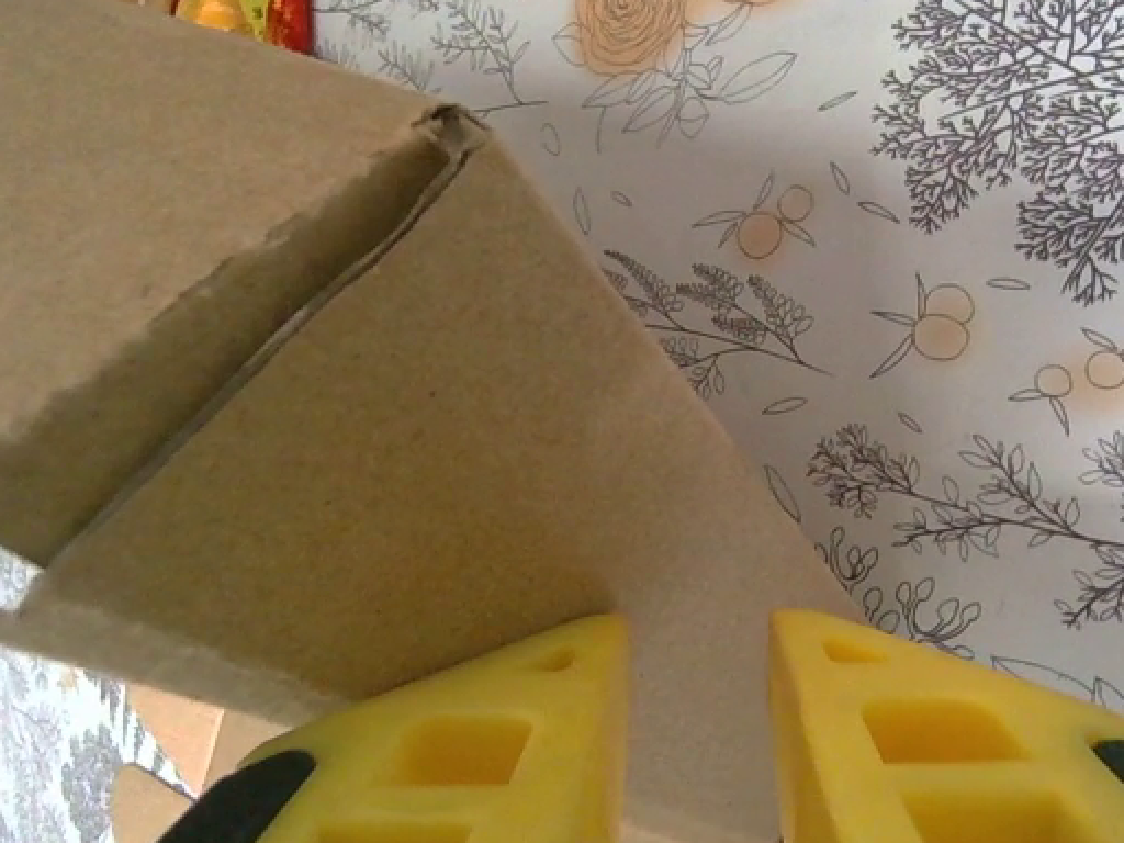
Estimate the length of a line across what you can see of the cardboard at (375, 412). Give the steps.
Real span ≈ 5.3 cm
Endpoints: (274, 720), (472, 119)
Span in the image = √((472 - 274)² + (720 - 119)²) = 633 px
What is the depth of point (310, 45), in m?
0.314
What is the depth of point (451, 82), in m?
0.264
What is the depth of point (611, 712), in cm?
7.6
